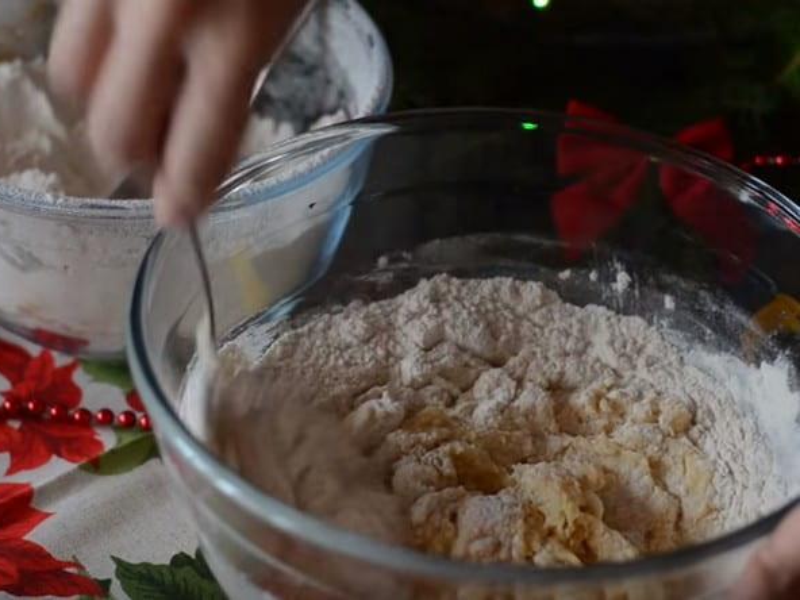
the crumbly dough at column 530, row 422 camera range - 68.8 centimetres
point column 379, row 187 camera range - 75.1 centimetres
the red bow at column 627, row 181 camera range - 74.5 centimetres
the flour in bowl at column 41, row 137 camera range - 82.8 centimetres
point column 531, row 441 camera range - 68.2 centimetres
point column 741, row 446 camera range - 68.3 centimetres
